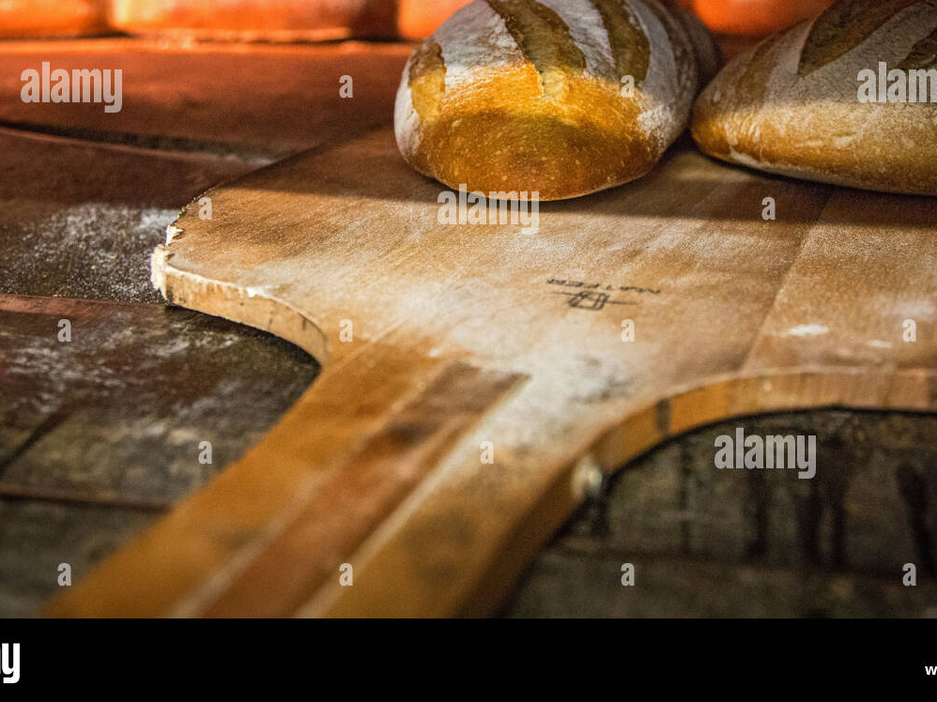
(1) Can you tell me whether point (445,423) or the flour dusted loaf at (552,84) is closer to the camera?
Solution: The closer one is point (445,423).
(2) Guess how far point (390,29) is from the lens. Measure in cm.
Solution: 96.4 cm or so.
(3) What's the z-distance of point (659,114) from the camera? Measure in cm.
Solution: The depth is 68.1 cm.
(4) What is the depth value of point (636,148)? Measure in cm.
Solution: The depth is 65.8 cm.
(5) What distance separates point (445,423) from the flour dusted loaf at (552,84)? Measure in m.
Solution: About 0.237 m apart.
